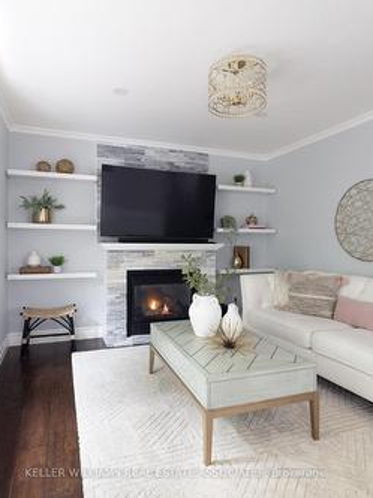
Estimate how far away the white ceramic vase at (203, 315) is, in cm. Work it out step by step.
Endpoints: (205, 294), (205, 338)
Actual span ≈ 32.1 cm
Span in the image = 338 - 294 = 44 px
Focal length ≈ 320 px
Distance from the camera = focal length · actual span / span in the image = 320 · 32.1 / 44 = 233.5 cm
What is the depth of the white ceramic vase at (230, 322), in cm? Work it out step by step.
Endpoints: (232, 302), (232, 341)
Actual span ≈ 26.5 cm
Span in the image = 341 - 302 = 39 px
Distance from the camera = focal length · actual span / span in the image = 320 · 26.5 / 39 = 217.4 cm
